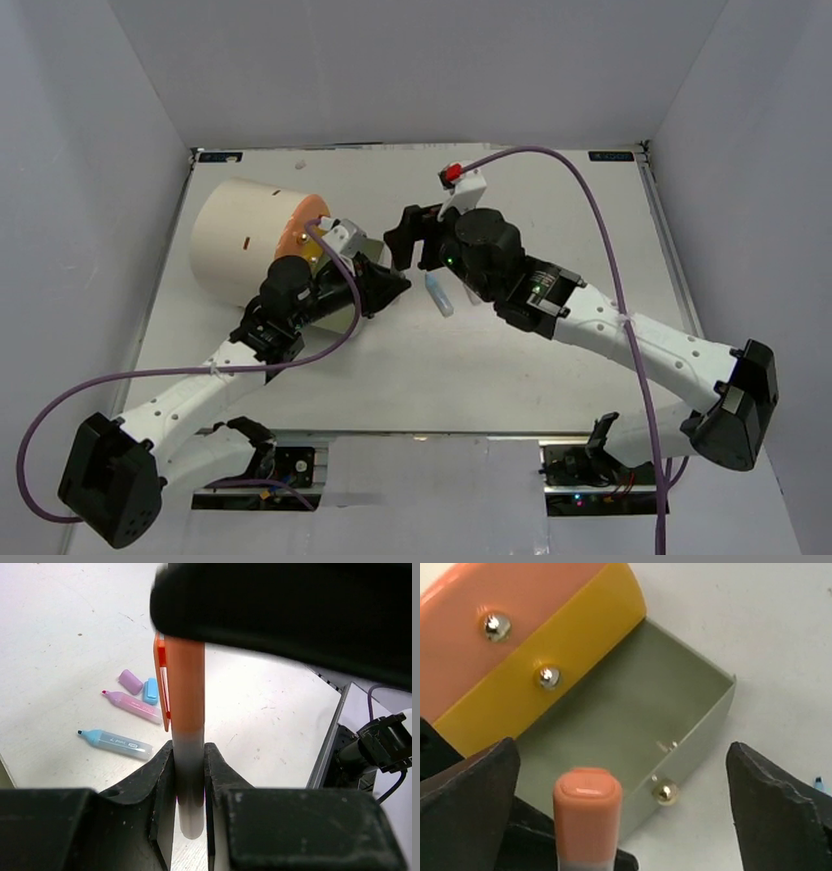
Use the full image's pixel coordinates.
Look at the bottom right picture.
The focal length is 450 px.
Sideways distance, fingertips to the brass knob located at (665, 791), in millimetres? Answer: right: 27 millimetres
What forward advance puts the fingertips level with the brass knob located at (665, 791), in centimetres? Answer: 10.2 centimetres
